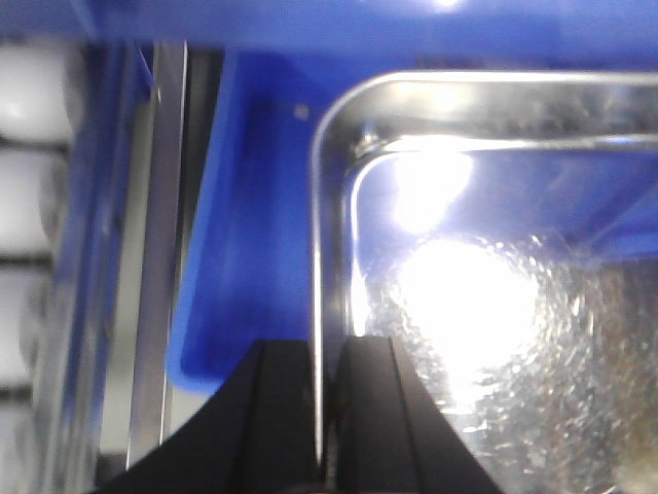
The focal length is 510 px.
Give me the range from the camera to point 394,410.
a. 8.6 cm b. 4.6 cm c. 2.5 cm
a
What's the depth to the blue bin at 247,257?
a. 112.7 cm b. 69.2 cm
b
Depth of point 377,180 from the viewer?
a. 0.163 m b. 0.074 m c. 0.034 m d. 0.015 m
a
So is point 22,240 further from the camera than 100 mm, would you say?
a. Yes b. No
a
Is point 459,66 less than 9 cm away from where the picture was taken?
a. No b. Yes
a
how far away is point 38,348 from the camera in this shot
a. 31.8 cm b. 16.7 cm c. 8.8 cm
b
